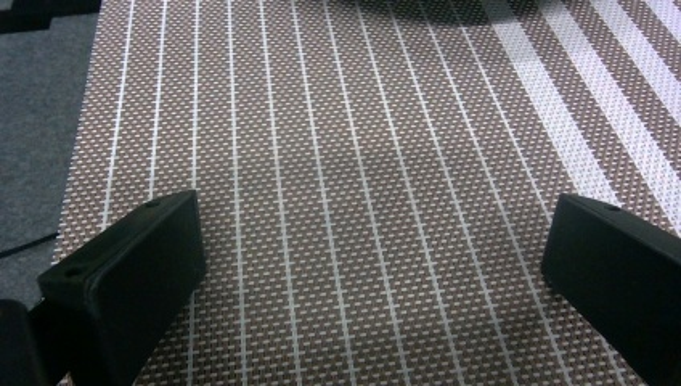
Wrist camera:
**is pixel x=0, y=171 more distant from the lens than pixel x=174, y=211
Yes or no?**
Yes

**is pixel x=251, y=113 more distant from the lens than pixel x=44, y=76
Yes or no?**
No

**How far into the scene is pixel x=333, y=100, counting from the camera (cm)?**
12.1 cm

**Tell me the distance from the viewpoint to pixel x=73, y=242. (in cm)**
9.9 cm

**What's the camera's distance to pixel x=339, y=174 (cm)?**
10.9 cm

